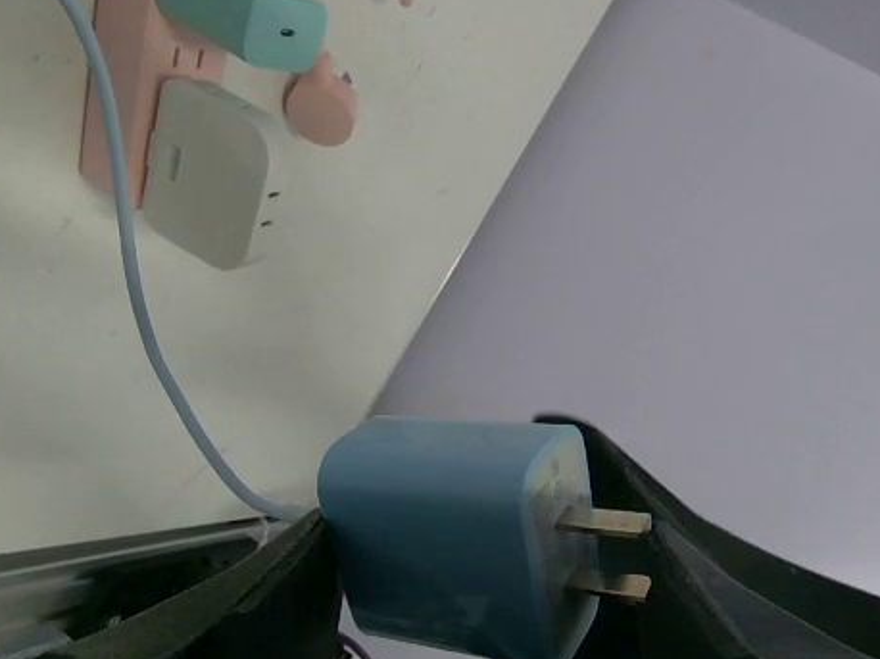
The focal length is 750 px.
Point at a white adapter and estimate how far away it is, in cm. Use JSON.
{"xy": [218, 152], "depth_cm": 29.2}
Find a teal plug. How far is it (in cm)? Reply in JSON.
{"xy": [266, 24], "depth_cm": 26.6}
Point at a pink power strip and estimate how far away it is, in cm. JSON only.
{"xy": [150, 50], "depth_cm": 28.1}
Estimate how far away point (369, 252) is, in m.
0.597
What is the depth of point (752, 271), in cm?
81.0
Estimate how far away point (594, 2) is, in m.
0.721
